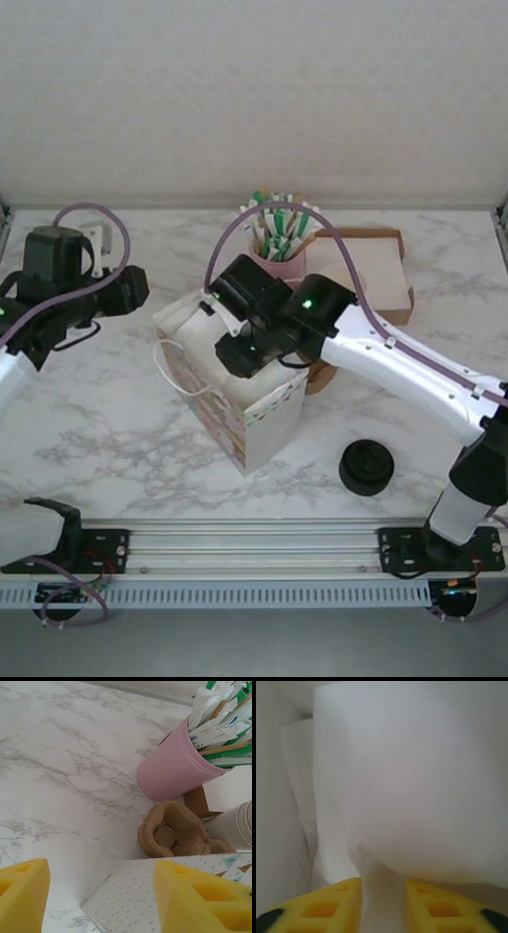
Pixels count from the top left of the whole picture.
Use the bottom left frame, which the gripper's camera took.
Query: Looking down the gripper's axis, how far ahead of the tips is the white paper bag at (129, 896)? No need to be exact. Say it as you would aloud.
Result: Four inches
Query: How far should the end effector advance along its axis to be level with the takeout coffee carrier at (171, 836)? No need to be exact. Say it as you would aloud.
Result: Nine inches
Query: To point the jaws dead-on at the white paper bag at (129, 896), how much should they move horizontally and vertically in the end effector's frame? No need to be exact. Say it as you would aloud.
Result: Right by one inch, then down by five inches
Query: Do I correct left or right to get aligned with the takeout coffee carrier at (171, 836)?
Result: Right
